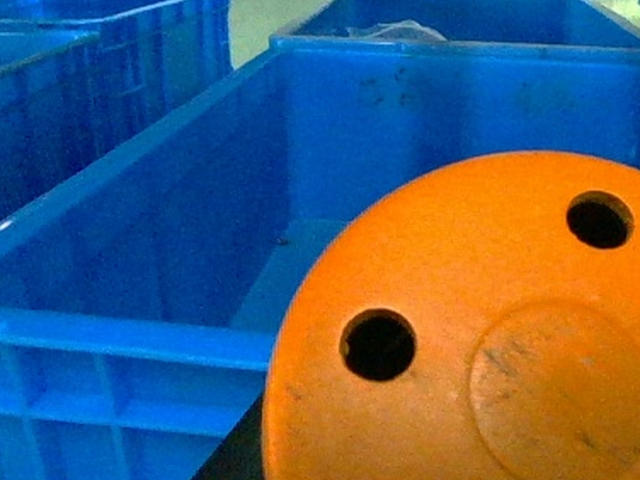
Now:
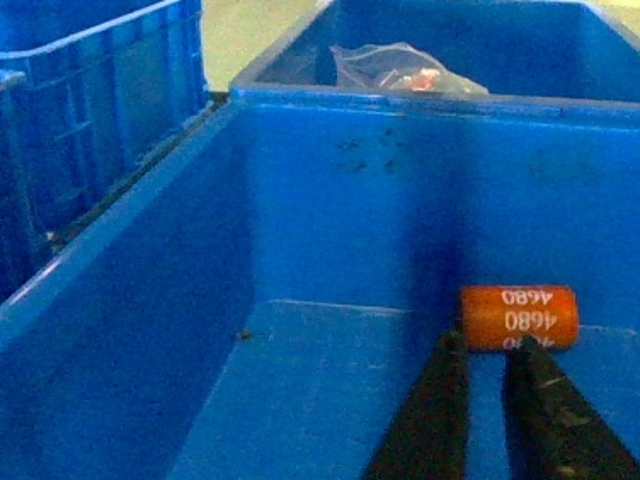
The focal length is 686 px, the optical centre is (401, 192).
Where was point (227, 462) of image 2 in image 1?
[276, 320]
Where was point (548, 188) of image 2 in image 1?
[534, 114]
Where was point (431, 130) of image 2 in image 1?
[436, 67]
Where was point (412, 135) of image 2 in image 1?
[421, 71]
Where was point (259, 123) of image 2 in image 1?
[296, 64]
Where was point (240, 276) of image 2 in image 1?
[280, 191]
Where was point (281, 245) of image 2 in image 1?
[313, 170]
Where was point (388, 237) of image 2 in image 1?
[402, 160]
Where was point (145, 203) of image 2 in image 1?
[220, 96]
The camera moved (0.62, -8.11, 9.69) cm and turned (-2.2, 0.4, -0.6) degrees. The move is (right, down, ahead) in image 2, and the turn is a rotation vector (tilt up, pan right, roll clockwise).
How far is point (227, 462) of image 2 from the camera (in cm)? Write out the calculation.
Match in image 1: (276, 320)
Lens distortion: small
With the camera's turn undone = (276, 320) rotated by (2.2, -0.4, 0.6) degrees = (271, 292)
Parallax in y = 292 − 462 = -170 px
Pixels from centre = 292 − 192 = 100 px
Depth = (focal length × move down − pixels from centre × move ahead) / parallax = (686 × (-8.11) − 100 × 9.69) / (-170) = (-5563.46 − 969) / (-170) = -6532.46 / (-170) = 38.4 cm
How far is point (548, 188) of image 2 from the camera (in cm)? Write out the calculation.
Match in image 1: (534, 114)
Lens distortion: small
With the camera's turn undone = (534, 114) rotated by (2.2, -0.4, 0.6) degrees = (531, 89)
Parallax in y = 89 − 188 = -99 px
Pixels from centre = 89 − 192 = -103 px
Depth = (focal length × move down − pixels from centre × move ahead) / parallax = (686 × (-8.11) − (-103) × 9.69) / (-99) = (-5563.46 − (-998.07)) / (-99) = -4565.39 / (-99) = 46.1 cm
